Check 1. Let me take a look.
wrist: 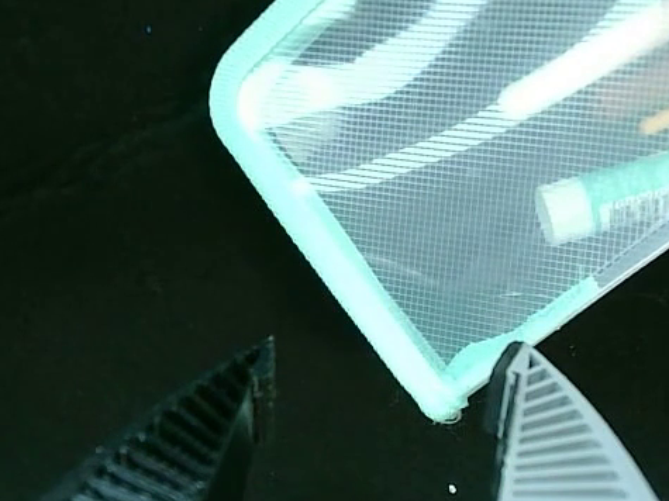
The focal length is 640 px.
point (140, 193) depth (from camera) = 8.2 inches
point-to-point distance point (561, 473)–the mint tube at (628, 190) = 5.2 inches
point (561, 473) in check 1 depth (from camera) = 3.6 inches
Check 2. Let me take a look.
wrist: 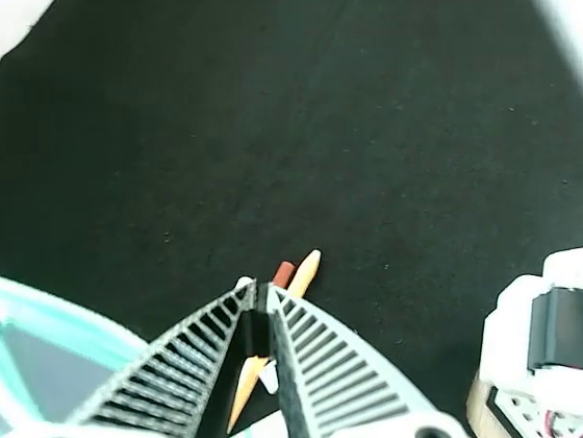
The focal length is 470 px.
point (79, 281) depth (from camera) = 13.1 inches
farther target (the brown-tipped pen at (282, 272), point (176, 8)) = Point (176, 8)
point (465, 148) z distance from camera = 13.3 inches
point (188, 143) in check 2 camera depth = 14.0 inches
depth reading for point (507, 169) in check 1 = 7.9 inches
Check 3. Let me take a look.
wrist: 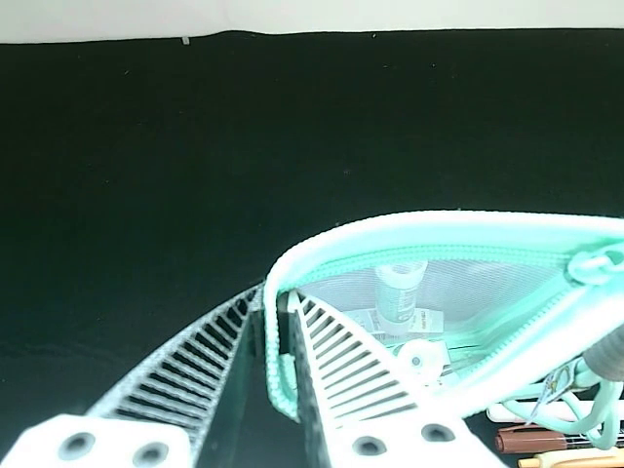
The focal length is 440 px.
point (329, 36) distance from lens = 12.4 inches
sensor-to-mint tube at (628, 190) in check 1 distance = 7.9 inches
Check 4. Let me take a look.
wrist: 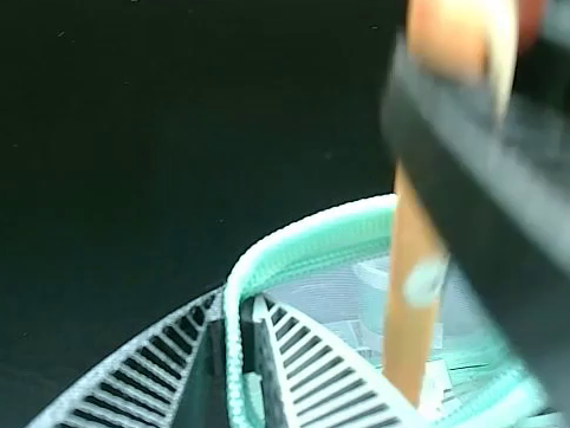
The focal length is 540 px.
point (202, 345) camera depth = 4.5 inches
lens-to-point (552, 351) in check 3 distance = 5.5 inches
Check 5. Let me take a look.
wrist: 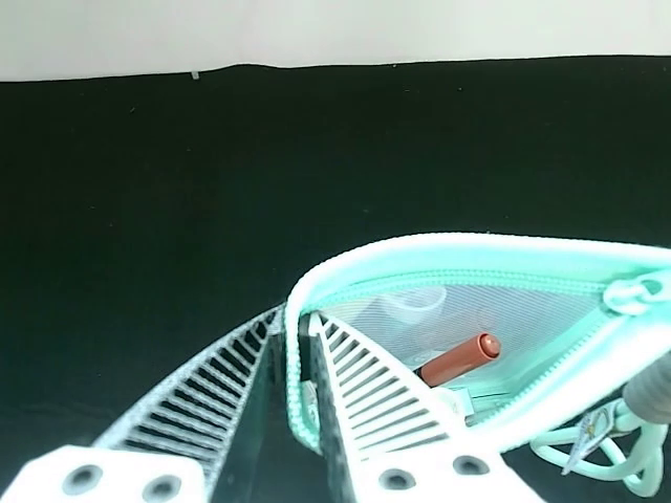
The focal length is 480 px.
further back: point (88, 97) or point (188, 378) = Point (88, 97)
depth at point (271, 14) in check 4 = 12.9 inches
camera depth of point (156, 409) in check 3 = 3.4 inches
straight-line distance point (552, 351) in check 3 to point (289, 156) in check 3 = 7.9 inches
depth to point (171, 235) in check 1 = 8.4 inches
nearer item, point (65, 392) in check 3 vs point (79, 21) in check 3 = Point (65, 392) in check 3
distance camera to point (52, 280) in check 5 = 12.4 inches
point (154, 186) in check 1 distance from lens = 8.2 inches
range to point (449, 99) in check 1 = 7.7 inches
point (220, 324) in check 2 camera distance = 4.5 inches
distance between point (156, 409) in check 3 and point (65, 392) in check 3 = 8.9 inches
